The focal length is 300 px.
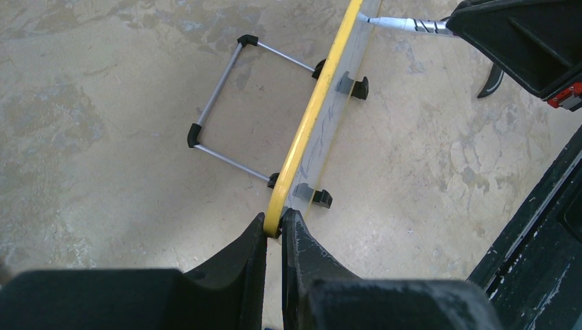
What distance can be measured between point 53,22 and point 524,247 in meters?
0.635

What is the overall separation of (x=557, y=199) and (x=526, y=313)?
0.173 meters

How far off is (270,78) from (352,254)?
0.230 metres

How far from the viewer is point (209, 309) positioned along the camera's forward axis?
0.044 m

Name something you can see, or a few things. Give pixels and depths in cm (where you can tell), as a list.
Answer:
- wire stand [219,84]
- marker [405,25]: 22.5 cm

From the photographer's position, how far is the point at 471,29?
199 millimetres

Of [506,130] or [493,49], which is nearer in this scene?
[493,49]

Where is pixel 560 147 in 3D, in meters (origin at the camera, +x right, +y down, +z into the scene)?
(0.409, -0.031, 0.450)

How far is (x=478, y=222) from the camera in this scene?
0.390 metres

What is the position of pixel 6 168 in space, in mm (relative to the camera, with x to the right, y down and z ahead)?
(-274, 0, 276)

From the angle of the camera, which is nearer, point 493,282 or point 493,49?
point 493,49

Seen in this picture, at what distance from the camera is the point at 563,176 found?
0.441 metres

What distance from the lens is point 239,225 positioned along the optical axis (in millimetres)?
317

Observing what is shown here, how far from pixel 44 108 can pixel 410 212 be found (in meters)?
0.420

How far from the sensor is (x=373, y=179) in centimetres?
36.5

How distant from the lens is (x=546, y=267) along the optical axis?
0.395 metres

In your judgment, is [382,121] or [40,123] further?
[382,121]

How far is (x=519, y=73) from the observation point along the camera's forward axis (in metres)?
0.194
